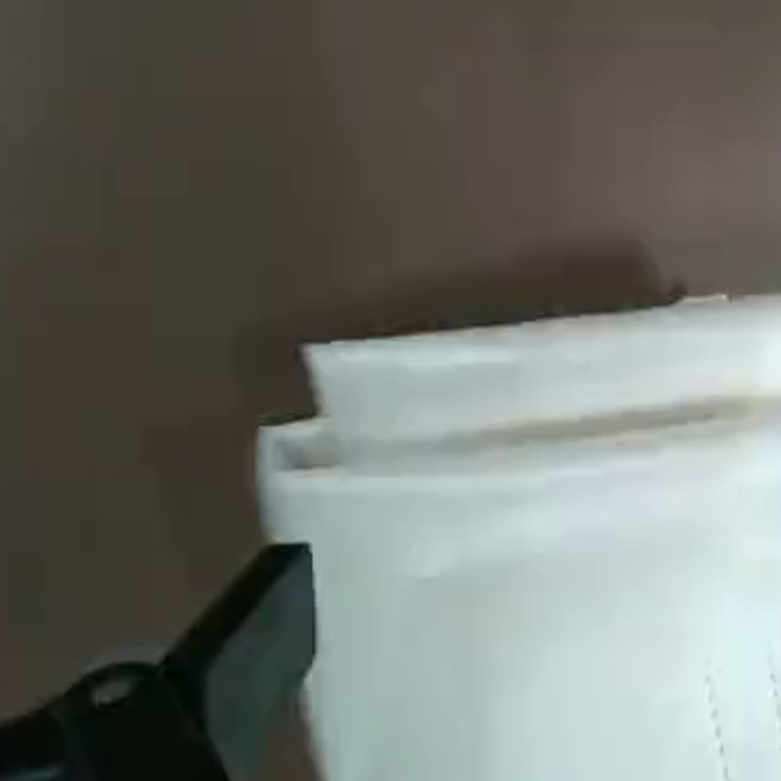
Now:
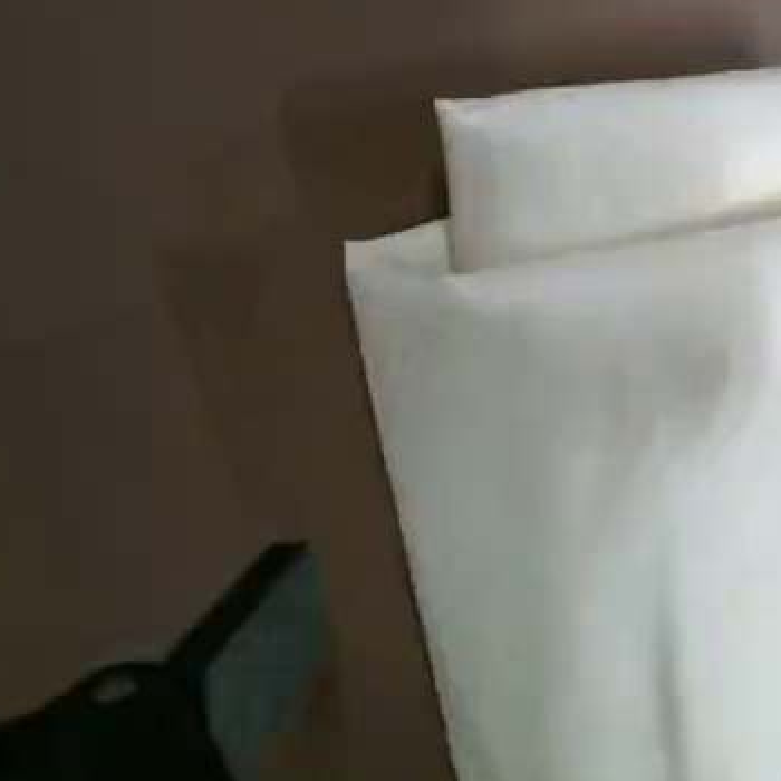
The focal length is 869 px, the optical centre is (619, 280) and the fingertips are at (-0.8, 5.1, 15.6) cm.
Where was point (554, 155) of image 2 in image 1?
[391, 383]
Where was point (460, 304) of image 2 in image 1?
[290, 491]
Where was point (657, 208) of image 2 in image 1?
[471, 422]
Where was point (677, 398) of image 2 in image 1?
[462, 564]
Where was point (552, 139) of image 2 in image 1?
[388, 372]
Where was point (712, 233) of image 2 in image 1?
[499, 450]
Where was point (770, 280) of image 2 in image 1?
[546, 489]
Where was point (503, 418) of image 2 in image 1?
[331, 562]
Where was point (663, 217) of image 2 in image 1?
[477, 428]
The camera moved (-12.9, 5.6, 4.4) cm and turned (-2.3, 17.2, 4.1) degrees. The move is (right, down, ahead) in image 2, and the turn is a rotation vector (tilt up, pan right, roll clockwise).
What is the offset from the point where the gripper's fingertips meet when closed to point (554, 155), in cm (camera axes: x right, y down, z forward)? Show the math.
Same point in image 1: (391, 383)
Lens distortion: small
Without the rotation = (391, 383) rotated by (2.3, -17.2, -4.1) degrees = (89, 388)
Disparity in x = 89 - 554 = -465 px
Pixels from centre = 89 - 619 = -530 px
Depth = (focal length × move right - pixels from centre × move ahead) / disparity = (869 × (-12.9) - (-530) × 4.4) / (-465) = (-11210.1 - (-2332)) / (-465) = -8878.1 / (-465) = 19.1 cm
Right of the camera = (x - centre x) × depth / focal length = (554 - 619) × 19.1 / 869 = -1.4 cm
Down from the camera = (y - centre y) × depth / focal length = (155 - 280) × 19.1 / 869 = -2.7 cm
Offset = (right, down, depth) - fingertips = (-1.4, -2.7, 19.1) - (-0.8, 5.1, 15.6) = (-0.6, -7.8, 3.5) cm
Would the fingertips close on that exact spot? no
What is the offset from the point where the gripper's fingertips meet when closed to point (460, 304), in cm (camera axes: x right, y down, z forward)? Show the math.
Same point in image 1: (290, 491)
Lens distortion: small
Without the rotation = (290, 491) rotated by (2.3, -17.2, -4.1) degrees = (-33, 526)
Disparity in x = -33 - 460 = -493 px
Pixels from centre = -33 - 619 = -652 px
Depth = (focal length × move right - pixels from centre × move ahead) / disparity = (869 × (-12.9) - (-652) × 4.4) / (-493) = (-11210.1 - (-2868.8)) / (-493) = -8341.3 / (-493) = 16.9 cm
Right of the camera = (x - centre x) × depth / focal length = (460 - 619) × 16.9 / 869 = -3.1 cm
Down from the camera = (y - centre y) × depth / focal length = (304 - 280) × 16.9 / 869 = 0.5 cm
Offset = (right, down, depth) - fingertips = (-3.1, 0.5, 16.9) - (-0.8, 5.1, 15.6) = (-2.3, -4.6, 1.3) cm
Would the fingertips close on that exact spot? no
